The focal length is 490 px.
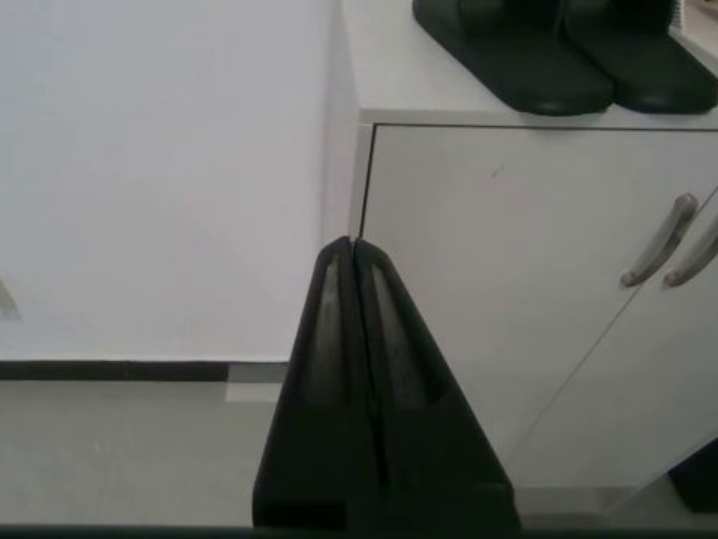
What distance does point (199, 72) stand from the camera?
54.0cm

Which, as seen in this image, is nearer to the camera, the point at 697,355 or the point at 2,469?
the point at 697,355

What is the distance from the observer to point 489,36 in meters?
0.333

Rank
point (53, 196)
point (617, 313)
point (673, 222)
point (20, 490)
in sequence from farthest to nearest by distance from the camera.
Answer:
point (20, 490)
point (53, 196)
point (617, 313)
point (673, 222)

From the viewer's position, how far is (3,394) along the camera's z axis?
0.886 meters

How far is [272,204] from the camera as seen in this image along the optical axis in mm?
671

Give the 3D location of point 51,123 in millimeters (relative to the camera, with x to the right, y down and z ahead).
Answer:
(-371, -176, 556)

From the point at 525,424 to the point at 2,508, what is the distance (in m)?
0.851

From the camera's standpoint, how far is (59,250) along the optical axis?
27.39 inches

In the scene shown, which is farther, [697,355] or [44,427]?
[44,427]

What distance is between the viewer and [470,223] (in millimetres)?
355

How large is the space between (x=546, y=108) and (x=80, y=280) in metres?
0.724

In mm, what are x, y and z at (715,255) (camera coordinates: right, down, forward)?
(265, -10, 390)

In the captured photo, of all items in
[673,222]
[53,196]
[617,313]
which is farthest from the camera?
[53,196]

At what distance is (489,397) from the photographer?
55.2cm

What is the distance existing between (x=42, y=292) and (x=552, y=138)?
78.4cm

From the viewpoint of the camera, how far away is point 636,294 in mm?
440

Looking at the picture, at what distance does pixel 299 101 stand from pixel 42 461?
30.78 inches

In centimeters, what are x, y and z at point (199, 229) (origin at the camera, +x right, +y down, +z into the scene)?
(-23.3, -5.7, 69.2)

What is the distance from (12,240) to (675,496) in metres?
1.224

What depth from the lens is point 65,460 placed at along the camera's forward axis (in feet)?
2.722

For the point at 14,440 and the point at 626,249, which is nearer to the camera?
the point at 626,249

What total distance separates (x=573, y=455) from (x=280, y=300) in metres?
0.487
